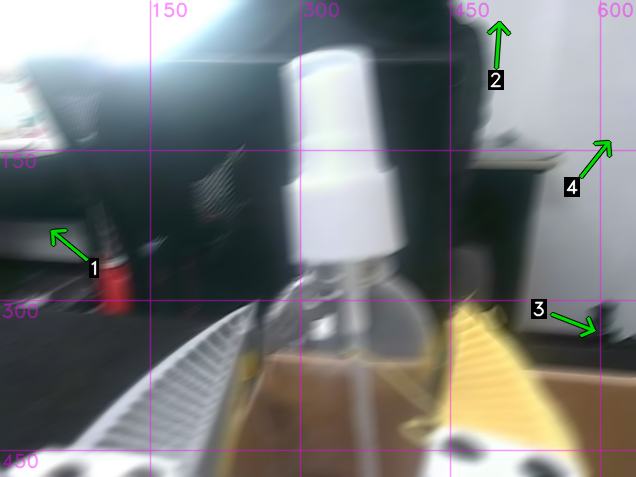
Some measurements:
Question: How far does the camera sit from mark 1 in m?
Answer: 1.96 metres

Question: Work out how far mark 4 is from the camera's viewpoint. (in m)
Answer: 1.24 metres

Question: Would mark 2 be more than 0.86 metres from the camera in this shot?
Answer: yes

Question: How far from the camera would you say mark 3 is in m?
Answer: 1.38 metres

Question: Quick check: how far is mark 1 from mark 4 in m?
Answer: 2.07 metres

